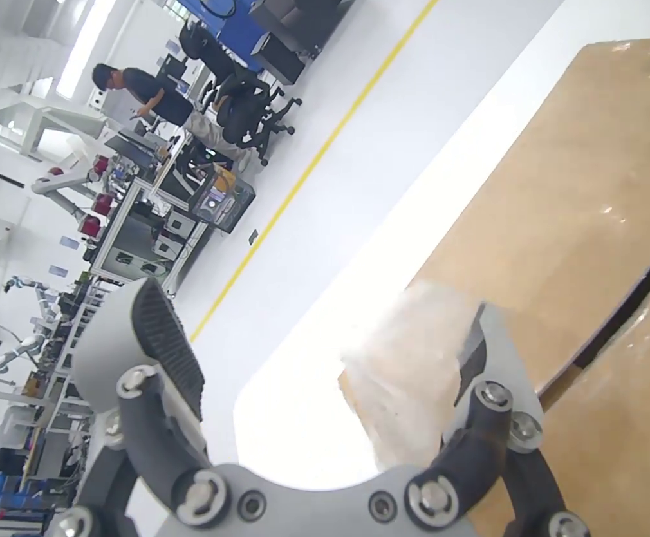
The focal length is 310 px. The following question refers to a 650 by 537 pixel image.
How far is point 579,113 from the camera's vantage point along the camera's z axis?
0.19 metres

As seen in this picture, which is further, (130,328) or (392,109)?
(392,109)

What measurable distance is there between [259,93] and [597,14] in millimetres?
2747

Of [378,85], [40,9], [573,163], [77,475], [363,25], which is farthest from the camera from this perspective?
[40,9]

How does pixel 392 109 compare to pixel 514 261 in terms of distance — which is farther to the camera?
pixel 392 109

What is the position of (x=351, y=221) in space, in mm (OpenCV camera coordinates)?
(140, -243, 1635)

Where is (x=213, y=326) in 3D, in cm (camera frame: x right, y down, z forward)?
(-88.6, 46.1, 239.3)

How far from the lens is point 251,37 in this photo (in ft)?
11.59

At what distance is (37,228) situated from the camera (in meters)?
5.18

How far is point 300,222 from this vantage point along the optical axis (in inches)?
80.34

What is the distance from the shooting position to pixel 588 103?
0.19 meters

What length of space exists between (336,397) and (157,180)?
2.91 metres

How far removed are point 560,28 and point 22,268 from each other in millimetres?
7342

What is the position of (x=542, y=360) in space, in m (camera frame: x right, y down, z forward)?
(0.109, 0.046, 0.149)

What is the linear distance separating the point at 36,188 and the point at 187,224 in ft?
4.84

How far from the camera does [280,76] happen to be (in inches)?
127.96

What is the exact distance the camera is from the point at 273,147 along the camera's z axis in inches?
117.07

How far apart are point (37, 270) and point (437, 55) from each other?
22.346ft

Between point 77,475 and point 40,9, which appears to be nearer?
point 77,475

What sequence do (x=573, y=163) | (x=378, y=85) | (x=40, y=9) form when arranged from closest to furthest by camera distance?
(x=573, y=163) → (x=378, y=85) → (x=40, y=9)

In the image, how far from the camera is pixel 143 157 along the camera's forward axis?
274.5cm

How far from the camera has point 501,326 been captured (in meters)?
0.11

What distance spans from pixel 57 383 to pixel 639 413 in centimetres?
570.4
